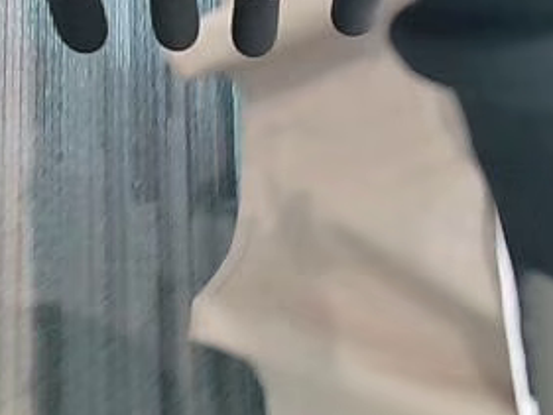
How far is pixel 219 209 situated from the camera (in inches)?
27.29

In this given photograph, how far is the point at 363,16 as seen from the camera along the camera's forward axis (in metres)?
0.164

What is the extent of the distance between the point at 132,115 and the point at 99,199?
10.1cm

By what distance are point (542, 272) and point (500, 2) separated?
33 millimetres

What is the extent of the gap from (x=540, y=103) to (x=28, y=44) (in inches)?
23.89

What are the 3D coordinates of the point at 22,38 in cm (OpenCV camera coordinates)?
(-26.0, -17.3, 57.1)

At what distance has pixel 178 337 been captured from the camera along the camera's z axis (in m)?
0.656

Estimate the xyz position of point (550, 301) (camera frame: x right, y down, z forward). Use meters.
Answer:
(0.032, 0.011, 0.076)

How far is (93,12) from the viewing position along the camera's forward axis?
14.6cm

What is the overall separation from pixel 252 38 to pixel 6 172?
46.1cm

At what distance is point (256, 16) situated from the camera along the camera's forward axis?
0.542 ft

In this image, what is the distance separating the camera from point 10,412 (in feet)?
1.817

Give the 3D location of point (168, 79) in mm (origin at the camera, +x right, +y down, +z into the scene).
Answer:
(-125, -147, 664)

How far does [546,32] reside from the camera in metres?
0.056

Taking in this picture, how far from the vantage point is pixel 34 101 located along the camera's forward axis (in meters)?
0.575

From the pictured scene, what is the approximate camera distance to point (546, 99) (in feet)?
0.193
